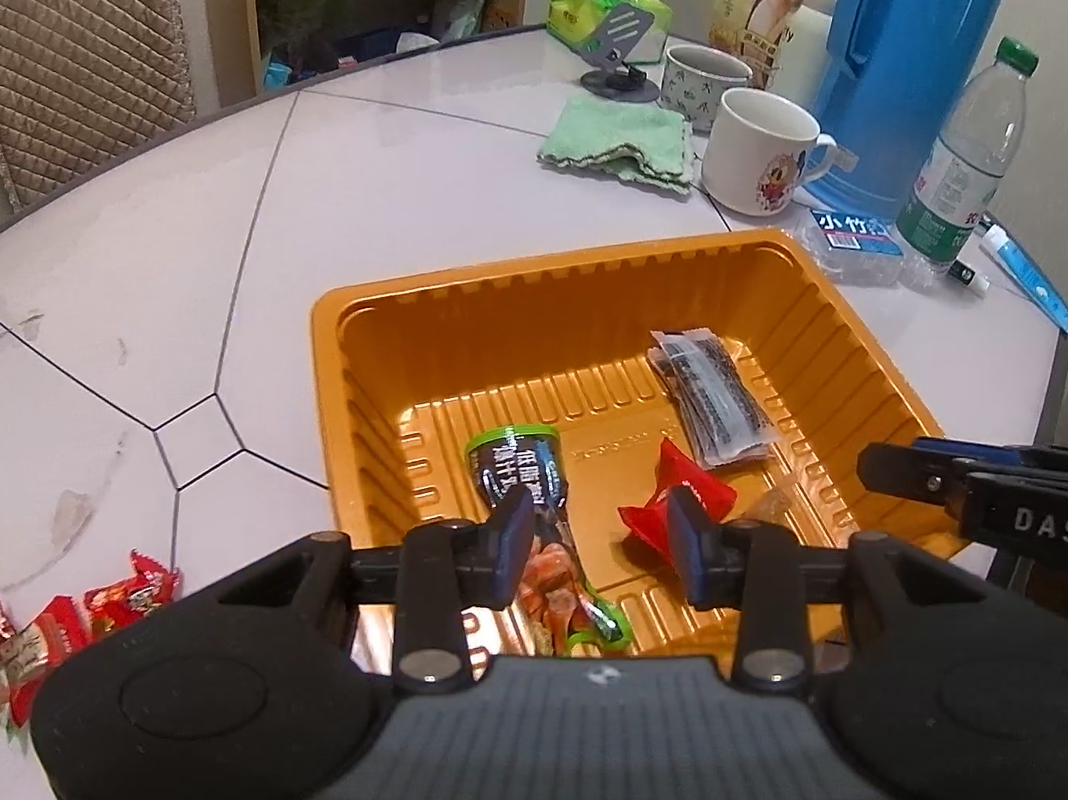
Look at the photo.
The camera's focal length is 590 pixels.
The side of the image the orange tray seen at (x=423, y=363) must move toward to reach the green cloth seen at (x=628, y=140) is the right.
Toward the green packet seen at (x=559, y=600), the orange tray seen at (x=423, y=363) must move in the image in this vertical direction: down.
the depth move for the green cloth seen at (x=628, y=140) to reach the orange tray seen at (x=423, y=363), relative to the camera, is closer
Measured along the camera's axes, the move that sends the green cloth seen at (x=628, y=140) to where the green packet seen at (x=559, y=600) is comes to 0.039 metres left, 0.280 metres down and 0.240 metres back.
